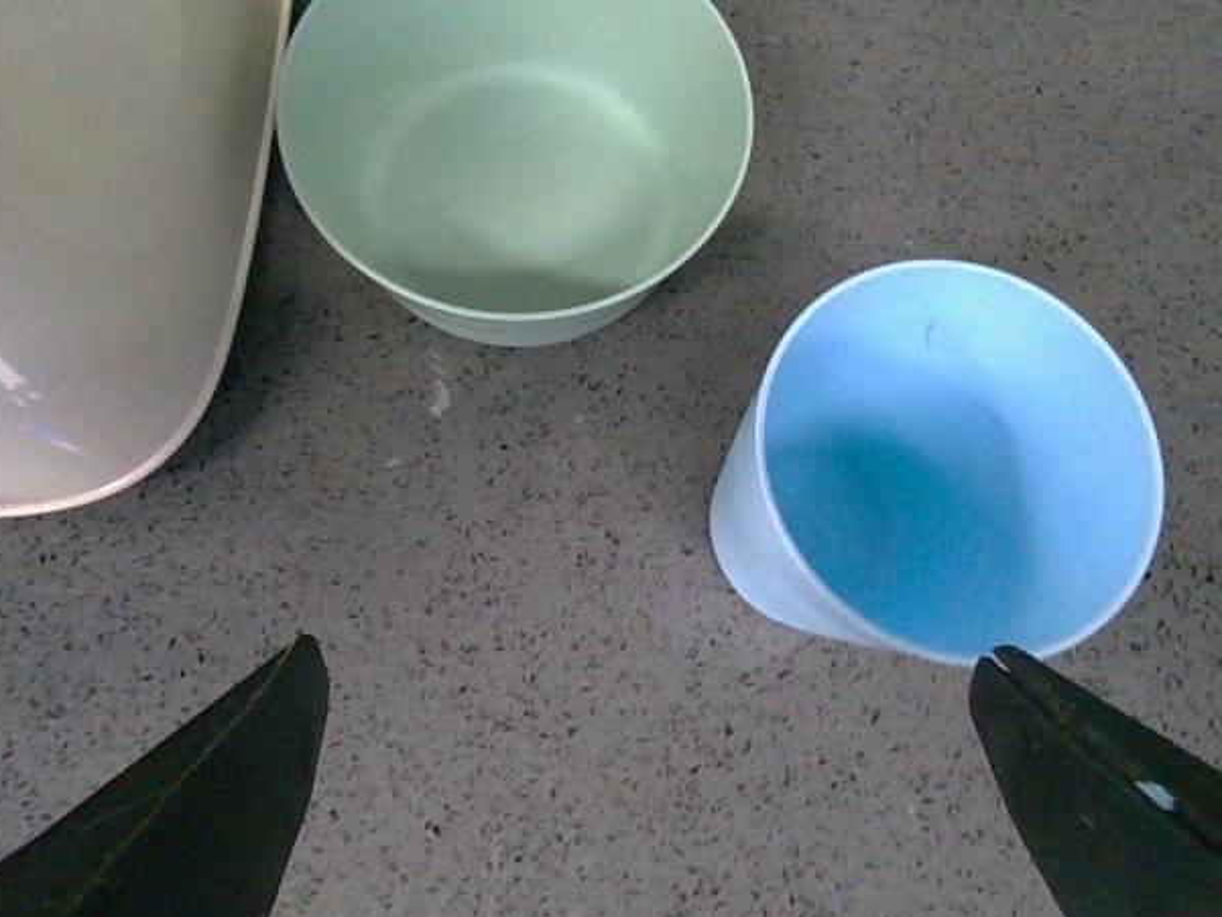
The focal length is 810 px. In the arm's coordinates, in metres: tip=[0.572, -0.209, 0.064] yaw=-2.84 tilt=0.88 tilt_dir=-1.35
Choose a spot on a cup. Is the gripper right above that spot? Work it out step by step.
Cup: pixel (940, 486)
Where the gripper would land: (549, 734)
Gap right in the image ≈ 0.095 m
Gap up in the image ≈ 0.060 m
Image right, in the arm's axes = (cos(yaw), sin(yaw)) = (cos(-2.84), sin(-2.84)) = (-0.955, -0.297)
Image up, in the arm's axes = (-sin(yaw), cos(yaw)) = (0.297, -0.955)
Move = gap right · image right + gap up · image up = 0.095 · (-0.955, -0.297) + 0.060 · (0.297, -0.955) = (-0.073, -0.086) m
Goal = tip + move = (0.572, -0.209) + (-0.073, -0.086) = (0.499, -0.295) m
Distance to move = √((-0.073)² + (-0.086)²) = 0.113 m
Lined up (within 0.02 m)? 0.113 ≥ 0.02, so no
